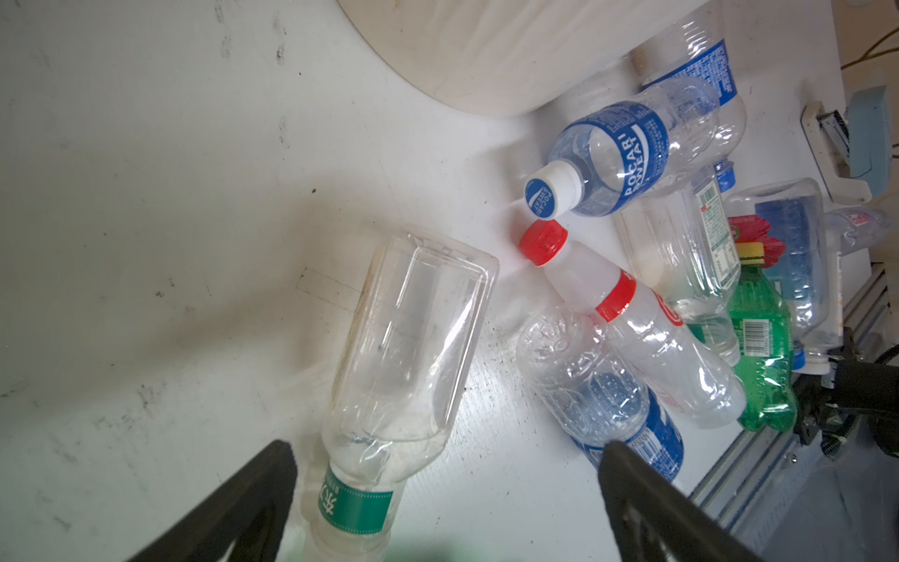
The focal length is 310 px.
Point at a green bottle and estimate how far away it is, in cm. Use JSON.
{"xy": [760, 311], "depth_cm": 27.7}
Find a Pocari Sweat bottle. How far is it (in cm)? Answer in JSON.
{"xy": [604, 406], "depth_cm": 18.6}
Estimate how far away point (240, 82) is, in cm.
15.8
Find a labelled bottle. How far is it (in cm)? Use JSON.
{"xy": [641, 139], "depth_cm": 19.0}
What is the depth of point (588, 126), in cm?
19.2
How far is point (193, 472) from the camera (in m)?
0.149
